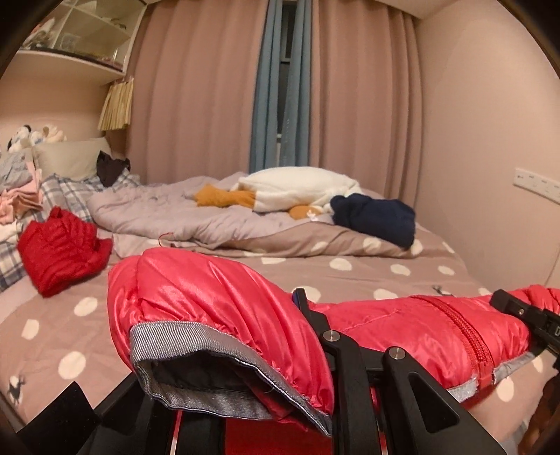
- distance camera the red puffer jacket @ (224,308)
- The depth is 7.3cm.
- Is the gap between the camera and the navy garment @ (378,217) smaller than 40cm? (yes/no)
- no
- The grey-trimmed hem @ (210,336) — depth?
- About 5.7cm.
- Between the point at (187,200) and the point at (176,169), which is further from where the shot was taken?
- The point at (176,169) sits farther back.
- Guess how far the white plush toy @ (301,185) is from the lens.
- 82.7cm, roughly.
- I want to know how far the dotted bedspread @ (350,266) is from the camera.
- 62.3cm from the camera.
